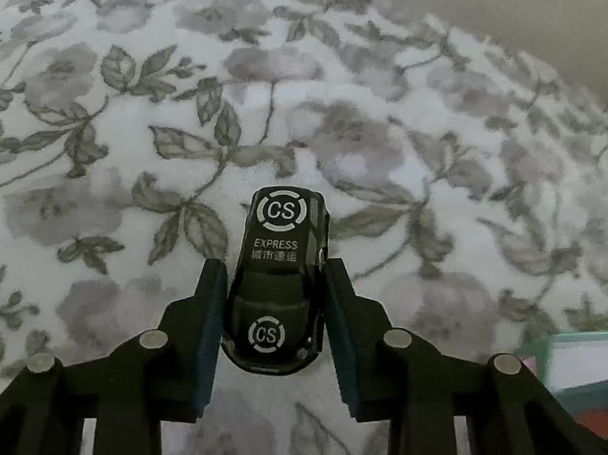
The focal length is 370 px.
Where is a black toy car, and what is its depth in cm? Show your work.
Position in the image: (273, 314)
Edge pixels: (234, 275), (318, 284)
Span in pixels = √((318 − 234)² + (284 − 275)²) = 84 px
Physical span ≈ 2.7 cm
Distance = focal length × physical span / span in pixels = 370 × 2.7 / 84 = 11.9 cm
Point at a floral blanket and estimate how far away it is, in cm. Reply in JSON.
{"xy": [23, 164], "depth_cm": 19.5}
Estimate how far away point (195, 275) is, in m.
0.174
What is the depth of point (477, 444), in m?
0.056
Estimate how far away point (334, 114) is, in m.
0.230
